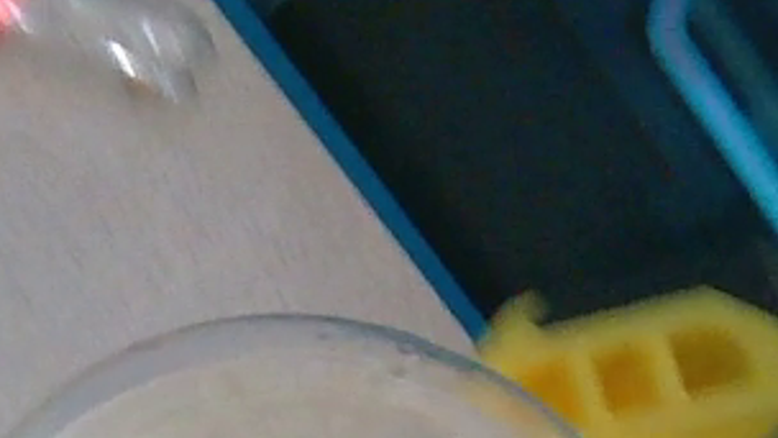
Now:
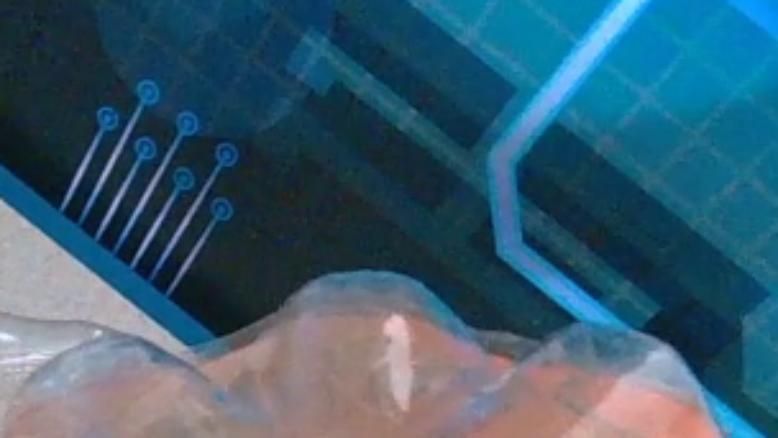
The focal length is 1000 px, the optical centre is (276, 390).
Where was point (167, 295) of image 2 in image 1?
[252, 6]
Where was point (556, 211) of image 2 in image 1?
[735, 2]
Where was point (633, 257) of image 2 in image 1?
out of view
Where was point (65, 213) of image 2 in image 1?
out of view
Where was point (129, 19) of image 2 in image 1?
out of view
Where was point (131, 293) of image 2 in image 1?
out of view
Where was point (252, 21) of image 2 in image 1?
out of view
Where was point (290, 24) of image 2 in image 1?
out of view
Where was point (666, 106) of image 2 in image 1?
out of view
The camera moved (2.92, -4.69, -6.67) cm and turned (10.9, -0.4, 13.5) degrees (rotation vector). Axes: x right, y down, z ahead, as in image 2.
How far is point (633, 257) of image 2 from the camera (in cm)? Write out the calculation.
Same point in image 1: out of view, so can't triangulate
Depth by eye ≈ 64.2 cm
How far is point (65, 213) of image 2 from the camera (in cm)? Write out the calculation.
Same point in image 1: out of view, so can't triangulate
Depth by eye ≈ 80.7 cm
